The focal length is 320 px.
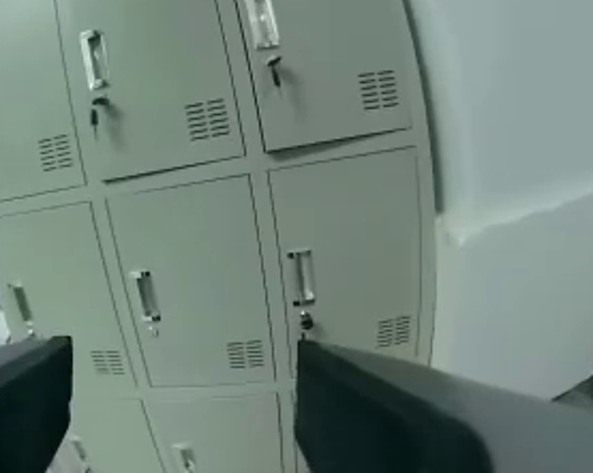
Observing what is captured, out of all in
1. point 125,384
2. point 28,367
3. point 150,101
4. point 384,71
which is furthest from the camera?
point 125,384

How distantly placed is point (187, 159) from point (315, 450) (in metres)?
0.495

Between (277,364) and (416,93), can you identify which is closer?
(416,93)

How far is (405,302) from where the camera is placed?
66.6cm

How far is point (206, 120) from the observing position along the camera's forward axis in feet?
1.633

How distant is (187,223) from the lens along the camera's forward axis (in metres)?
0.541

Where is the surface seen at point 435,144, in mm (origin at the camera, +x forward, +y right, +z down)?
(599, 261, -158)

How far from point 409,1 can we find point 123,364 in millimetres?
903

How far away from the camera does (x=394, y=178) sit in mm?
591

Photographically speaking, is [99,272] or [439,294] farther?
[439,294]

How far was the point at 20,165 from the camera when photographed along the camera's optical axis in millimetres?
446

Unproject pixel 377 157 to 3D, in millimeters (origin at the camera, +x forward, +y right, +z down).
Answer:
(574, 144, -132)

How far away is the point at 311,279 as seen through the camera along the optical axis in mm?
612

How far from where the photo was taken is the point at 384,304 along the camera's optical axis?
65.7 centimetres

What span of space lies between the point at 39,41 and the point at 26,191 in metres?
0.298

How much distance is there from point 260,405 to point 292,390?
0.076 meters

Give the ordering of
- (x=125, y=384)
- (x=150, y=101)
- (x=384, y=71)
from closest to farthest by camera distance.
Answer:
(x=150, y=101) < (x=384, y=71) < (x=125, y=384)

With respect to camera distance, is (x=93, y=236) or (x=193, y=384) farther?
(x=193, y=384)

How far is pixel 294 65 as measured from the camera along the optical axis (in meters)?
0.500

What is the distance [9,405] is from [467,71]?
65.4cm

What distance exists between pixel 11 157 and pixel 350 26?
2.212ft

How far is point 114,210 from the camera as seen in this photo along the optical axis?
20.03 inches

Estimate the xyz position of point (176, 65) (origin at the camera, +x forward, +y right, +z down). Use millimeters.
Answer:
(460, -184, -284)
